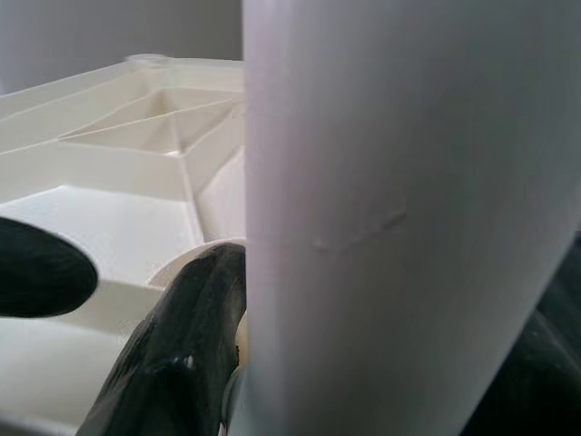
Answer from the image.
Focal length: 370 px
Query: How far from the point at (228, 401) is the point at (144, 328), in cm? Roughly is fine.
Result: about 2 centimetres
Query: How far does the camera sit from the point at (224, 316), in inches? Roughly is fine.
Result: about 3 inches
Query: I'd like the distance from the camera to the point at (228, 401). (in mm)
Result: about 69 millimetres
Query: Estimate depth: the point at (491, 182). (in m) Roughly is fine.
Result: about 0.05 metres
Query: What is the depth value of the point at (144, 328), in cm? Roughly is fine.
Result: about 6 centimetres
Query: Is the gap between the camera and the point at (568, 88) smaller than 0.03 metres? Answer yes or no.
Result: no
